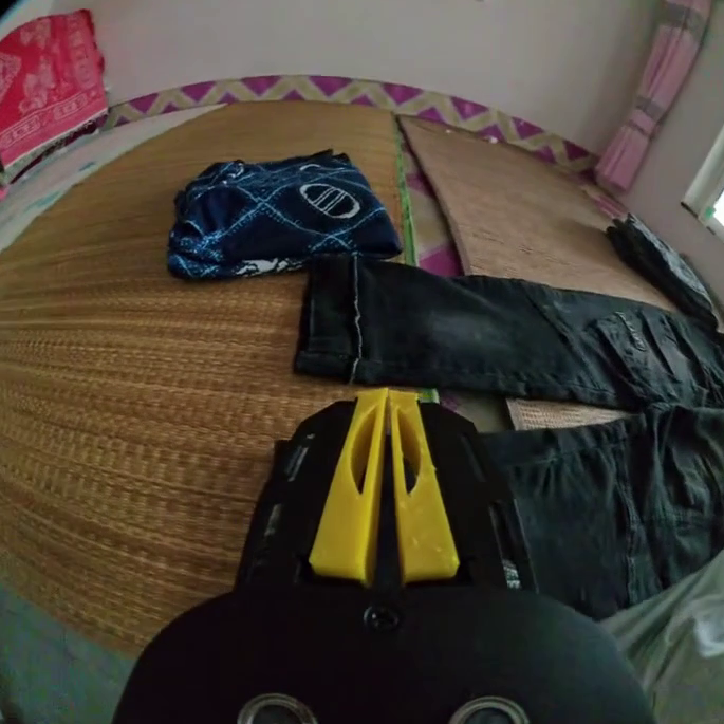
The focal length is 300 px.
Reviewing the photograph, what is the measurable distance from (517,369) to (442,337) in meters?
0.098

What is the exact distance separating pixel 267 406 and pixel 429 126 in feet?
5.867

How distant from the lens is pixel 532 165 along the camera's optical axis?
1.238m

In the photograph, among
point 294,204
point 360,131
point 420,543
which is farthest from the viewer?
point 360,131

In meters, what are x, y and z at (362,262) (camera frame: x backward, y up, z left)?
(-0.358, 0.122, 0.001)

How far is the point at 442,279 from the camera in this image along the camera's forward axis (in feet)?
1.243

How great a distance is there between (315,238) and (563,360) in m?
0.356

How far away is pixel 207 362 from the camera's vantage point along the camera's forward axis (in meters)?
0.270

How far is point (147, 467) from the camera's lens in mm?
202

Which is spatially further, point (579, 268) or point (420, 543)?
point (579, 268)

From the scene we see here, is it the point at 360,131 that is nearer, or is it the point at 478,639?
the point at 478,639

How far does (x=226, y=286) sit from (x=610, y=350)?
560 millimetres

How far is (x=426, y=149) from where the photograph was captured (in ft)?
3.049

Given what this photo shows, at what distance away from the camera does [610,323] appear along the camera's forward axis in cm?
42.8

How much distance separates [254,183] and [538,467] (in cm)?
51.6

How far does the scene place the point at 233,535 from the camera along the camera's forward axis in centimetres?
18.1

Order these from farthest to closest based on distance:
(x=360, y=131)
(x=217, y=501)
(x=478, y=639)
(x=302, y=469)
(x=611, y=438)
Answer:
1. (x=360, y=131)
2. (x=611, y=438)
3. (x=217, y=501)
4. (x=302, y=469)
5. (x=478, y=639)

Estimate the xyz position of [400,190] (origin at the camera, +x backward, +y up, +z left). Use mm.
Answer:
(-561, 353, -71)

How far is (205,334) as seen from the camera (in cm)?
29.0

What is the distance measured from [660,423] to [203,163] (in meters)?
1.076

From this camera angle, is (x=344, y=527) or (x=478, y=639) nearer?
(x=478, y=639)

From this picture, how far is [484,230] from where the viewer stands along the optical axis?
0.535 metres

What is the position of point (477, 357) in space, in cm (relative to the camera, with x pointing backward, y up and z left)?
(-31.2, 0.6, -12.6)
